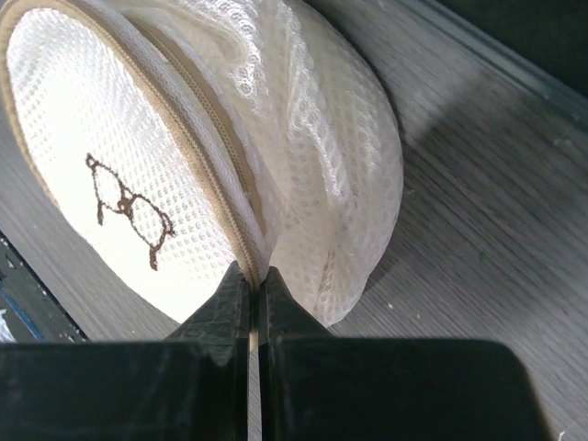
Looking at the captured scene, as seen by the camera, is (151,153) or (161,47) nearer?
(161,47)

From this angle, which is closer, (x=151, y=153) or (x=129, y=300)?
(x=151, y=153)

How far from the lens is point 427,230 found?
0.15 meters

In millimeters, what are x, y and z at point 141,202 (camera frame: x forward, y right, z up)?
(159, -63, 7)

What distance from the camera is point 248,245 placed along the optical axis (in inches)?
4.42

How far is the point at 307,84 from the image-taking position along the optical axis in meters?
0.12

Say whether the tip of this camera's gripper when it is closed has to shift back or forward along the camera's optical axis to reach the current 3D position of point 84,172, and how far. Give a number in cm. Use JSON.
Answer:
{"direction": "forward", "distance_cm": 2.5}

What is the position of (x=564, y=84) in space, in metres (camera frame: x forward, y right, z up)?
(0.077, 0.050, 0.025)

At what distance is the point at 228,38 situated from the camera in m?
0.12

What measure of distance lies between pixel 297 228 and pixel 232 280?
2.9 cm

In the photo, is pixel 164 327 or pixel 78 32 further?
pixel 164 327

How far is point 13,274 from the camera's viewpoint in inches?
13.27

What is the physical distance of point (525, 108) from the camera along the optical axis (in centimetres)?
12.8

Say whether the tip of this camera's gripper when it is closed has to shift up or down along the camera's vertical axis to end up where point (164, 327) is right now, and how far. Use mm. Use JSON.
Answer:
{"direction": "down", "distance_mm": 51}

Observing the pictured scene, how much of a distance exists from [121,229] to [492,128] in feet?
0.50

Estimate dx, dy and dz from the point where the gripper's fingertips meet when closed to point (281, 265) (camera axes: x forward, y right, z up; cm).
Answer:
(-0.9, 1.0, 0.4)

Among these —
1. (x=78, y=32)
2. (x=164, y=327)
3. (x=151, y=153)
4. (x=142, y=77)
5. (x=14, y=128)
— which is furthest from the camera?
(x=164, y=327)

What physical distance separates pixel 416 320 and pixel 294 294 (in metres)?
0.06

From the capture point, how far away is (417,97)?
14.1cm

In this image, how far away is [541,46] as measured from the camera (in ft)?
0.25

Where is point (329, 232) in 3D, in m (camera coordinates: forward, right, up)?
(0.135, 0.012, -0.004)

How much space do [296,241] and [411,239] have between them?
50 millimetres

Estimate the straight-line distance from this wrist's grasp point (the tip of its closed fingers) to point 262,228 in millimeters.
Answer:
36

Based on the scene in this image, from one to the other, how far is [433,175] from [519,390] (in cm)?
12.1

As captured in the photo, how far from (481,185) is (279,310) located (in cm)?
8.8

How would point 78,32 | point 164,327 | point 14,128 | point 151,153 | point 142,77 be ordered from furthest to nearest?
1. point 164,327
2. point 14,128
3. point 151,153
4. point 78,32
5. point 142,77

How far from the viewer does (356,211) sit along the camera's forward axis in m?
0.14
